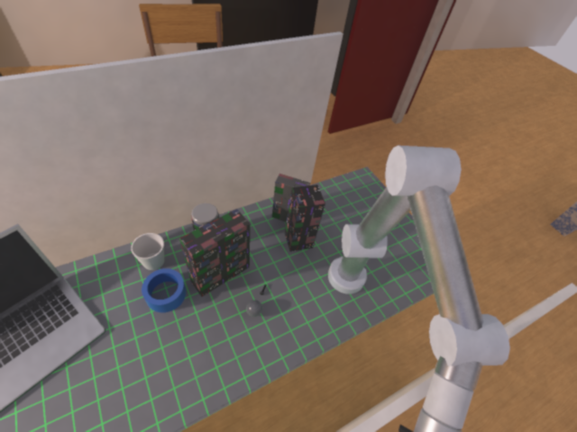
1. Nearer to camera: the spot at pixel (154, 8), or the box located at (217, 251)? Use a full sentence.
Looking at the spot at pixel (154, 8) and the box located at (217, 251), the camera sits closer to the box located at (217, 251).
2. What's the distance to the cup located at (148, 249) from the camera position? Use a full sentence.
The picture puts the cup located at (148, 249) at a depth of 95.1cm.
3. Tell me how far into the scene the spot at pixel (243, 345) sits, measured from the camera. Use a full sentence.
The distance between the camera and the spot at pixel (243, 345) comes out to 83.5cm.
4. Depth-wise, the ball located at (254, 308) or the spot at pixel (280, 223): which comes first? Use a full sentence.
Looking at the ball located at (254, 308) and the spot at pixel (280, 223), the camera sits closer to the ball located at (254, 308).
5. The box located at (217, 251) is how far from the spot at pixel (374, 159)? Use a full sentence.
The vector from the spot at pixel (374, 159) to the box located at (217, 251) has a length of 190.7cm.
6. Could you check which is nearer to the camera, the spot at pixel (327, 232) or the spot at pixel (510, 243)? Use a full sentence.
Of the spot at pixel (327, 232) and the spot at pixel (510, 243), the shallower in depth is the spot at pixel (327, 232).
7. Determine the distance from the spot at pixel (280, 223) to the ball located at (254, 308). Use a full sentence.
The 3D distance between the spot at pixel (280, 223) and the ball located at (254, 308) comes to 31.9cm.
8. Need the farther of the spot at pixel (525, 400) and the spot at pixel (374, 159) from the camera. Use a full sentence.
In terms of distance to the camera, between the spot at pixel (525, 400) and the spot at pixel (374, 159) the larger belongs to the spot at pixel (374, 159).
